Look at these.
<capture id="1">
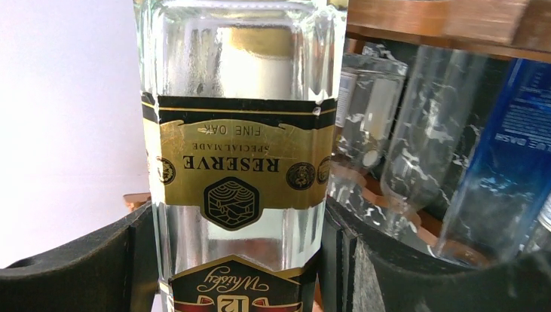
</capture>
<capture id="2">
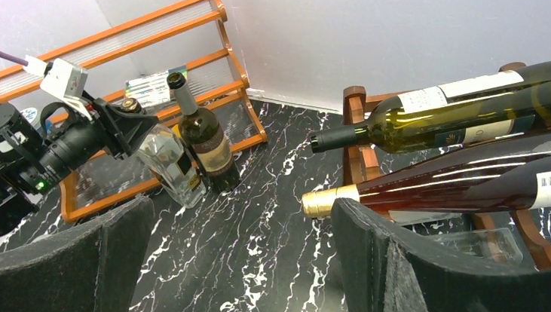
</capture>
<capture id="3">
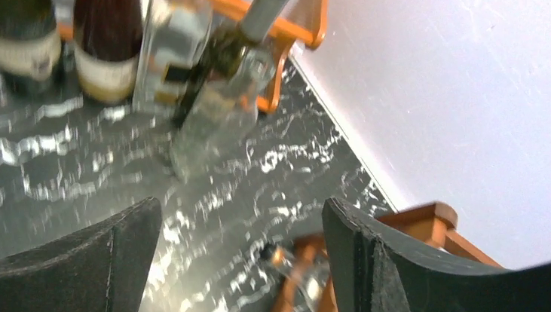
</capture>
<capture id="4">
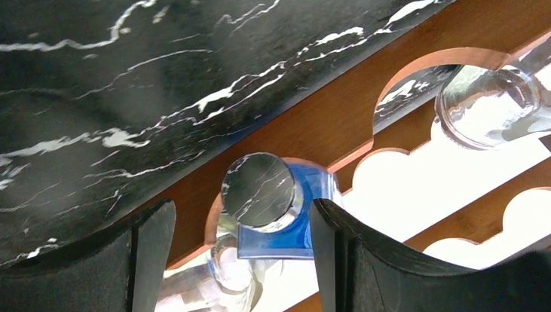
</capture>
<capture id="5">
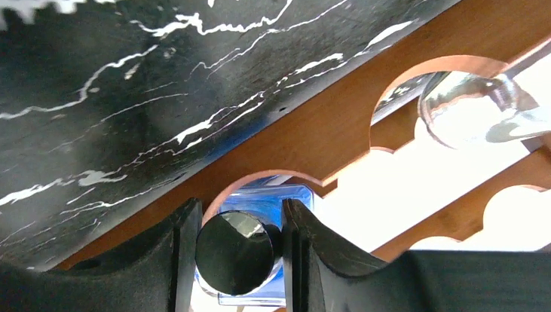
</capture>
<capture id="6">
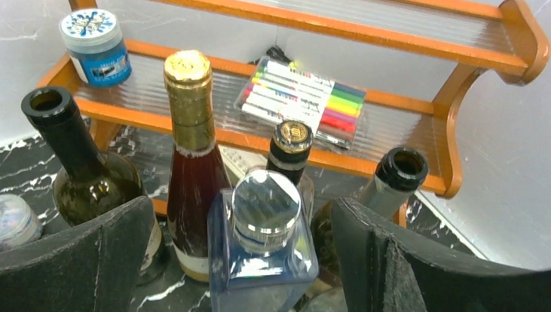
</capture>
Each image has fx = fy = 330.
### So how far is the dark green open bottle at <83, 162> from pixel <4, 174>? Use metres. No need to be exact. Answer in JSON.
{"result_m": 0.36}

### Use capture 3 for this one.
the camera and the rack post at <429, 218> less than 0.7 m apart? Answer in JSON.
{"result": true}

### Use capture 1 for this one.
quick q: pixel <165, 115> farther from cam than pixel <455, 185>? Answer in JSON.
{"result": false}

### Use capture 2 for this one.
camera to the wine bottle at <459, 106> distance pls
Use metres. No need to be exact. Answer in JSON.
{"result_m": 0.37}

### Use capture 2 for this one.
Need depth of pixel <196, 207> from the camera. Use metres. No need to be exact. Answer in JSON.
{"result_m": 0.70}

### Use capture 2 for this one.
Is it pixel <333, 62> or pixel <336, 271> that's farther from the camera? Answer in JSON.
{"result": "pixel <333, 62>"}

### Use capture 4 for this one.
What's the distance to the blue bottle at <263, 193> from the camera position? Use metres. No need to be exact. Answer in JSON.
{"result_m": 0.14}

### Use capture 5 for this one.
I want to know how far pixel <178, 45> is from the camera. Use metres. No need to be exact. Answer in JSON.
{"result_m": 0.08}

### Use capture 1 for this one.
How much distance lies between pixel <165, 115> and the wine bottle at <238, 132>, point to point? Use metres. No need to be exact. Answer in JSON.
{"result_m": 0.02}

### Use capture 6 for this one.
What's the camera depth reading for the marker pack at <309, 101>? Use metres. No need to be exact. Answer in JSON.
{"result_m": 0.41}

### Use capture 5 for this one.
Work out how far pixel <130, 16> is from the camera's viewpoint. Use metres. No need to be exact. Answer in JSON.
{"result_m": 0.06}

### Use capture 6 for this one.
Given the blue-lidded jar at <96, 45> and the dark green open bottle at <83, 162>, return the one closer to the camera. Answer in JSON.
{"result": "dark green open bottle"}

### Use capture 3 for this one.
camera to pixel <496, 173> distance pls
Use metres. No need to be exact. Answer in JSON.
{"result_m": 0.53}

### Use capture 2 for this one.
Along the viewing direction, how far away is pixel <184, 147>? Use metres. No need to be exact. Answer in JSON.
{"result_m": 0.61}

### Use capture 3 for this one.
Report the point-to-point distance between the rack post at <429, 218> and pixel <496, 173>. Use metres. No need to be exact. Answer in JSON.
{"result_m": 0.29}

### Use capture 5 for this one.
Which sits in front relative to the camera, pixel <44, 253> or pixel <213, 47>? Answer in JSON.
{"result": "pixel <213, 47>"}

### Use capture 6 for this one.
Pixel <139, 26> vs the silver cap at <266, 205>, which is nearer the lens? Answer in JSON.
{"result": "silver cap at <266, 205>"}

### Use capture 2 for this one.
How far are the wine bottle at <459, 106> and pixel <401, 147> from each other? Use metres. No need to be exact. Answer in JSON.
{"result_m": 0.07}

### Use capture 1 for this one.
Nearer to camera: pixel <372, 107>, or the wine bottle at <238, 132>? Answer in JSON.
{"result": "wine bottle at <238, 132>"}

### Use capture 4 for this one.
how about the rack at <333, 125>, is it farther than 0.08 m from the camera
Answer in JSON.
{"result": true}

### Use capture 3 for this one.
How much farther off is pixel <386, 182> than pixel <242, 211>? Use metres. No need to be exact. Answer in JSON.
{"result_m": 0.16}

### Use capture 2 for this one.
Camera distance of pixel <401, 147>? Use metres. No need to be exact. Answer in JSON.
{"result_m": 0.40}

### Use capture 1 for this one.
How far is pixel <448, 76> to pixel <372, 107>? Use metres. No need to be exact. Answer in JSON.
{"result_m": 0.11}

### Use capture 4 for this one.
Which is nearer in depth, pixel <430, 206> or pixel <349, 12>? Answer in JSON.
{"result": "pixel <349, 12>"}

